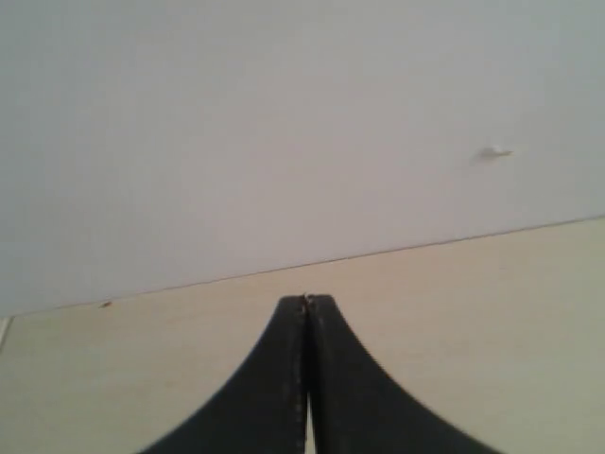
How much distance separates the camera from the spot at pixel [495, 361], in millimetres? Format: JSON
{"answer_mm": 371}
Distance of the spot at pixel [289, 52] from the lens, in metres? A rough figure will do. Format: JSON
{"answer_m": 0.25}
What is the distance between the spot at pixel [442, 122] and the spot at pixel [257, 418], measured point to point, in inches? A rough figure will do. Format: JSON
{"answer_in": 10}
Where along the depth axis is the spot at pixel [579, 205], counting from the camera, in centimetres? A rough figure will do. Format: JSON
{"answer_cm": 40}
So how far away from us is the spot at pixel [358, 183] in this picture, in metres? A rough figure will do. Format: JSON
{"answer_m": 0.35}
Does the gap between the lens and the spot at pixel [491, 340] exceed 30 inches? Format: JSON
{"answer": false}
